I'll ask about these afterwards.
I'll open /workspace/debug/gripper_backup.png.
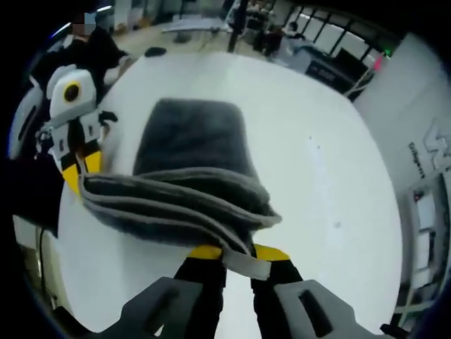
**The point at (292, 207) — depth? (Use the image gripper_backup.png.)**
Around 9.9 inches

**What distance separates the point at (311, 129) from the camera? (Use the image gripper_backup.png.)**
Around 14.5 inches

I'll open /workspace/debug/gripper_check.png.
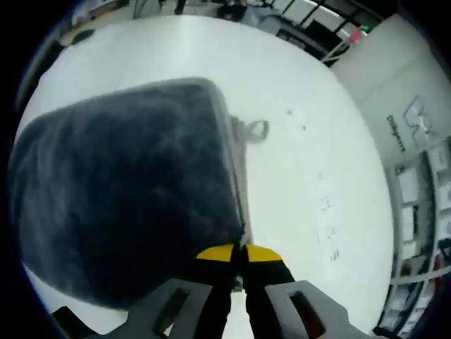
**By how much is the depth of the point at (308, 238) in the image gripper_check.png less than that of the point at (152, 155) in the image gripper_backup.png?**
2.7 inches

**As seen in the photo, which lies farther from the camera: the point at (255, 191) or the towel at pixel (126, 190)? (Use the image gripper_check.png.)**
The point at (255, 191)

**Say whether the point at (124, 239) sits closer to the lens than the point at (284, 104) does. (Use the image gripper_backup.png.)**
Yes

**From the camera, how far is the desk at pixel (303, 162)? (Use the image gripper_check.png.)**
Around 7.3 inches

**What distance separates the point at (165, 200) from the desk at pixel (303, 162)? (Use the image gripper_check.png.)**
Around 6.7 inches

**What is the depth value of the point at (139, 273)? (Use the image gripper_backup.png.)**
Around 5.8 inches

